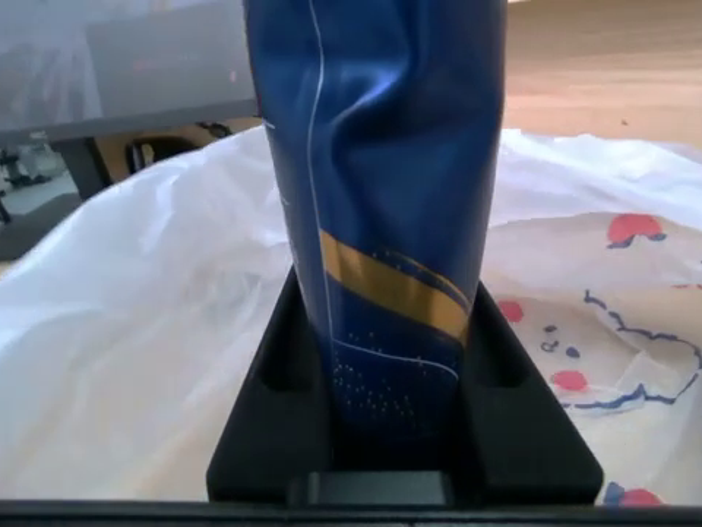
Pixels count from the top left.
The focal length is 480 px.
> What's the 3D distance the point at (495, 376) to the blue tube at (379, 220)?
[a] 3.5 in [b] 0.8 in [c] 1.7 in
c
> I need the actual distance from the point at (682, 435) to the point at (163, 56), not the on-screen one.
[a] 75.8 in [b] 18.6 in [c] 37.5 in [d] 9.2 in
b
> Which one's further back, the point at (682, 435) or the blue tube at (379, 220)?
[a] the blue tube at (379, 220) [b] the point at (682, 435)
b
> Which sits closer to the camera, the point at (163, 56) or the point at (101, 252), in this frame?
[a] the point at (163, 56) [b] the point at (101, 252)
b
